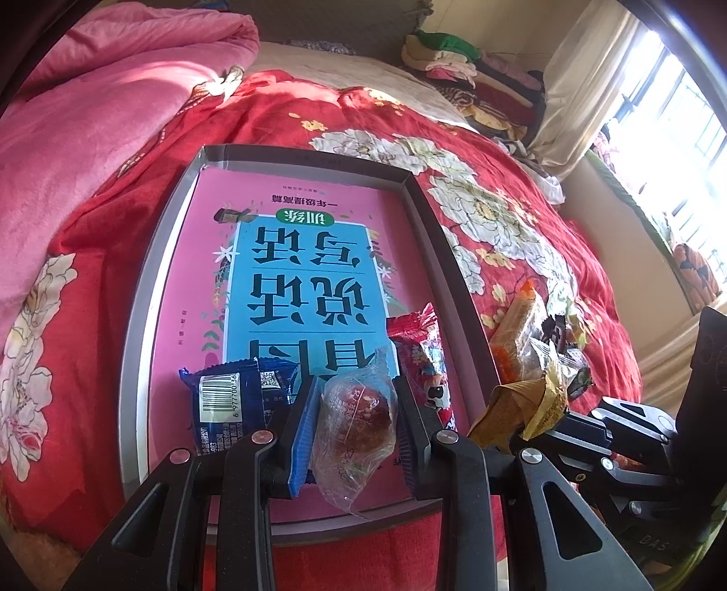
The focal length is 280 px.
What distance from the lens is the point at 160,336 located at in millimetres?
144

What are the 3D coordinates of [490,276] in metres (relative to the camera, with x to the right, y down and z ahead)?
(0.138, -0.037, 0.267)

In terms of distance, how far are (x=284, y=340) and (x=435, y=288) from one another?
5.23 inches

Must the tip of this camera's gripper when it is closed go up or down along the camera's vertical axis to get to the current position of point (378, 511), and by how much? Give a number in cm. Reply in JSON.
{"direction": "down", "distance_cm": 7.8}

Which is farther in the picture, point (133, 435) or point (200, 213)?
point (200, 213)

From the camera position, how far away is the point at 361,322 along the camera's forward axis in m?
0.196

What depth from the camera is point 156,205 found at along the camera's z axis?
6.70 inches

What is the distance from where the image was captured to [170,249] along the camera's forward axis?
6.72 inches

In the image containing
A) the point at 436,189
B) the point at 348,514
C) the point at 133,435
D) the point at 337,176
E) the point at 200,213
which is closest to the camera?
the point at 133,435

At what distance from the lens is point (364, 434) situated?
0.345 ft

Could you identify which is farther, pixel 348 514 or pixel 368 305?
pixel 368 305

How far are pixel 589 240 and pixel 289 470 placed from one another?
1871mm

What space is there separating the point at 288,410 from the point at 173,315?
11.7 cm

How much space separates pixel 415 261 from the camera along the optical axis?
0.803ft

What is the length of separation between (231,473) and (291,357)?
0.109 metres

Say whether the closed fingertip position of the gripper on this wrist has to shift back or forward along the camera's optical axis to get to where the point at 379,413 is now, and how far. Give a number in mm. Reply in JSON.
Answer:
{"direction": "back", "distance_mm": 21}

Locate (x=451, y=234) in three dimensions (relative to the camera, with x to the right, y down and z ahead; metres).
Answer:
(0.104, -0.085, 0.289)

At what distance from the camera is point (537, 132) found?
1233 mm

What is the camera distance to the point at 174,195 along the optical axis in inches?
6.52

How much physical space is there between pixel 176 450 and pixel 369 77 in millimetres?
1115

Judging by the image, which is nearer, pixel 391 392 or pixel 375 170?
pixel 391 392

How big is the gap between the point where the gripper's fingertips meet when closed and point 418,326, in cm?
4.5

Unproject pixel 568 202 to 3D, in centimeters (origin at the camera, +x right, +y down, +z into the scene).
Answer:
(132.8, -68.6, 129.7)

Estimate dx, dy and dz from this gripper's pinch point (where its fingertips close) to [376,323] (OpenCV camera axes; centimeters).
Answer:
(1.4, -2.6, 6.9)

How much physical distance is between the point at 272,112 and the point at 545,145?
70.31 inches

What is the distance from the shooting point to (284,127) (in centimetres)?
30.3

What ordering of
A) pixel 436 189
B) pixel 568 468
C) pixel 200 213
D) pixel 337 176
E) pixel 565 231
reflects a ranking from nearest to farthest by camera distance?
pixel 568 468 → pixel 200 213 → pixel 337 176 → pixel 436 189 → pixel 565 231
